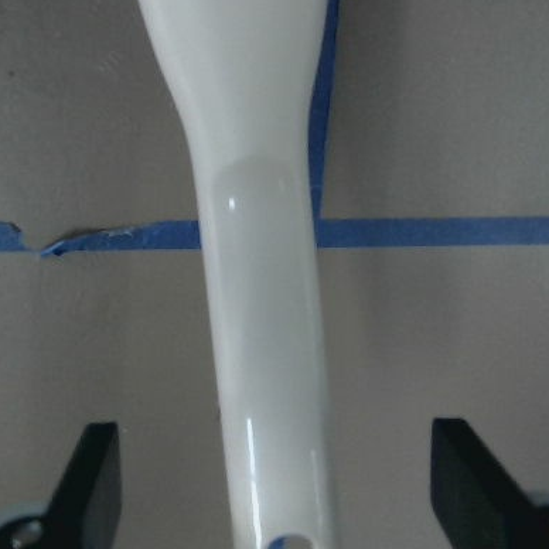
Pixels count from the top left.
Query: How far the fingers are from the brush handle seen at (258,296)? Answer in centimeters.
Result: 4.8
